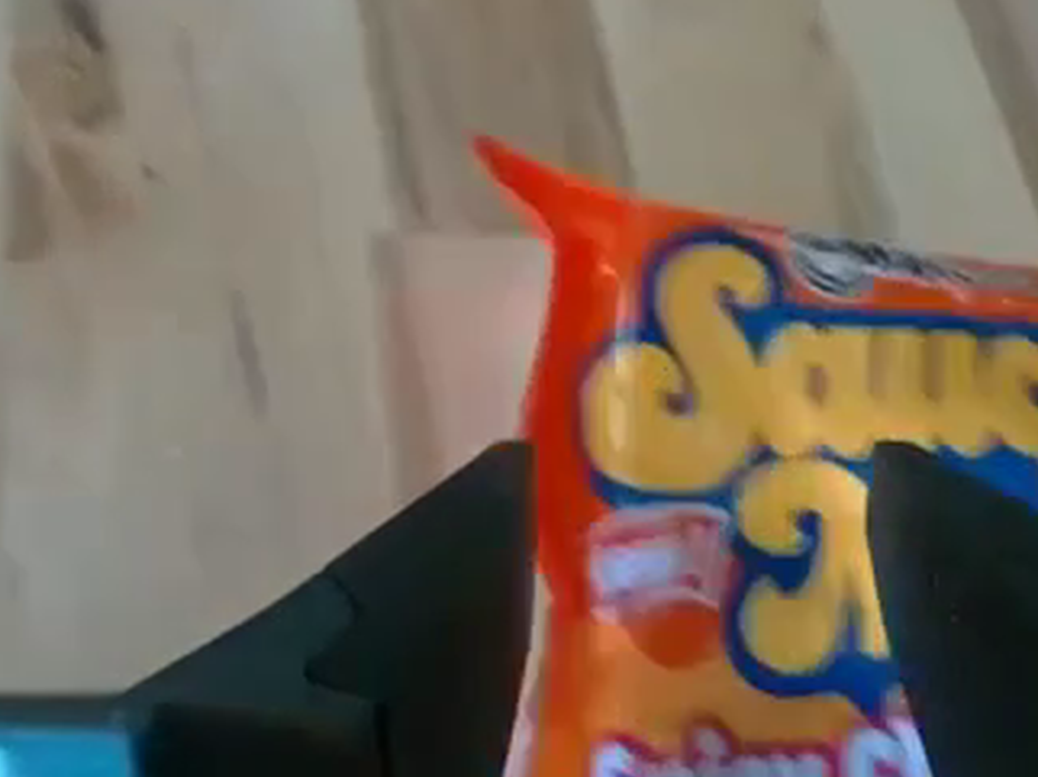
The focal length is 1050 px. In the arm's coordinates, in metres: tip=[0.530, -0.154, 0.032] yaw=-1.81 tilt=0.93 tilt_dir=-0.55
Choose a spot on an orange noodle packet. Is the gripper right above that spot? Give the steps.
Orange noodle packet: at (755, 346)
Spot straight below the gripper: (693, 512)
Offset right in the picture ~ 0.007 m
Offset up in the picture ~ 0.020 m
Picture right, in the arm's axes = (cos(yaw), sin(yaw)) = (cos(-1.81), sin(-1.81)) = (-0.237, -0.972)
Picture up, in the arm's axes = (-sin(yaw), cos(yaw)) = (0.972, -0.237)
Move = offset right * picture right + offset up * picture up = 0.007 * (-0.237, -0.972) + 0.020 * (0.972, -0.237) = (0.018, -0.012) m
Goal = tip + move = (0.530, -0.154) + (0.018, -0.012) = (0.548, -0.166) m
Length of the move = sqrt(0.018**2 + (-0.012)**2) = 0.022 m
Lined up (within 0.02 m)? 0.022 >= 0.02, so no
